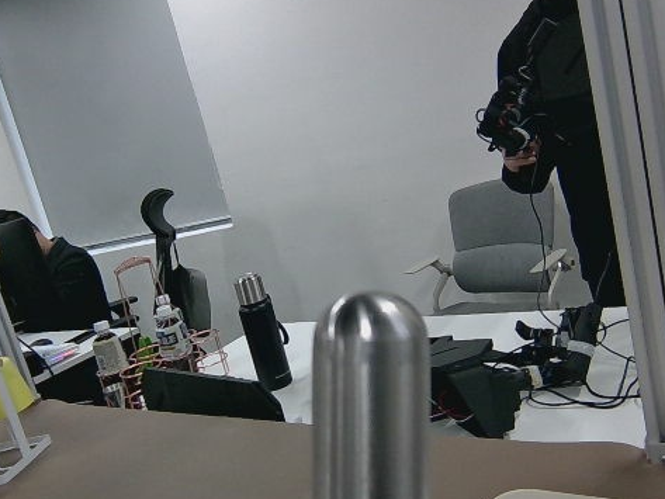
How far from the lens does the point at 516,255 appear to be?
8.108 feet

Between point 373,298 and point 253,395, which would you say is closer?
point 373,298

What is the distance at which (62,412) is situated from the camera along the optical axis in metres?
1.202

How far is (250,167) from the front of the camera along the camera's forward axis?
329.5 centimetres

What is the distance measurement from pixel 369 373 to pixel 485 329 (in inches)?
51.88

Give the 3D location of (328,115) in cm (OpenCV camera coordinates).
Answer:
(-2.0, -60.5, 298.2)

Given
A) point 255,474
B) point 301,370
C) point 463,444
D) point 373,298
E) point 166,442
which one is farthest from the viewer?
point 301,370

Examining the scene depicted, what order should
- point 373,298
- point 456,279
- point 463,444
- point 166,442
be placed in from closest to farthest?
point 373,298
point 463,444
point 166,442
point 456,279

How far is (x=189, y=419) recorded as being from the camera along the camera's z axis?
39.64 inches

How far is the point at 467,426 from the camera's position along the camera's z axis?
958mm

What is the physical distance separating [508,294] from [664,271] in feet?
6.965

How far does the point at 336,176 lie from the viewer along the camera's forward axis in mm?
3052

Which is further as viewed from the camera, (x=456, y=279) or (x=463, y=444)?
(x=456, y=279)

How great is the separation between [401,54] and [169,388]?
6.535 feet

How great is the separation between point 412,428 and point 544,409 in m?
0.946

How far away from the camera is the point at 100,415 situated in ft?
3.720

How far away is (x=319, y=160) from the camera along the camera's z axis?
121.01 inches

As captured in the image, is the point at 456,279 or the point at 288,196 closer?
the point at 456,279

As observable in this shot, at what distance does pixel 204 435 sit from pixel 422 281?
6.946 feet

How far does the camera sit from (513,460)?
0.671 metres

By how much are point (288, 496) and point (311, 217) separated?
99.07 inches

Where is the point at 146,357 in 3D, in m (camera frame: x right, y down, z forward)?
(-0.403, 0.235, 1.391)

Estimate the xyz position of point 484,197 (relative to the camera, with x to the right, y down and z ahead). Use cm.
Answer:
(59.1, -20.1, 256.8)
